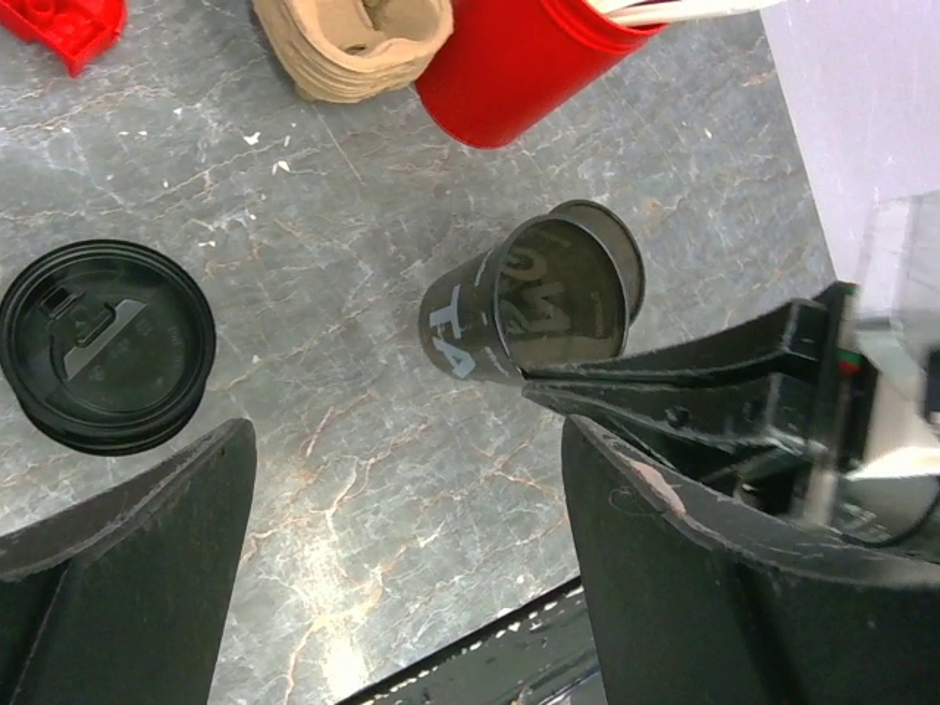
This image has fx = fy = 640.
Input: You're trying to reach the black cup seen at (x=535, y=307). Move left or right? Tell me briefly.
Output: Going by the photo, right.
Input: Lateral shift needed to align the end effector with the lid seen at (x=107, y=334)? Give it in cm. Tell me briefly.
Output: About 14.2 cm left, I think.
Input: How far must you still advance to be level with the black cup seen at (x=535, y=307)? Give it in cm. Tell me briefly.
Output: About 16.5 cm, forward only.
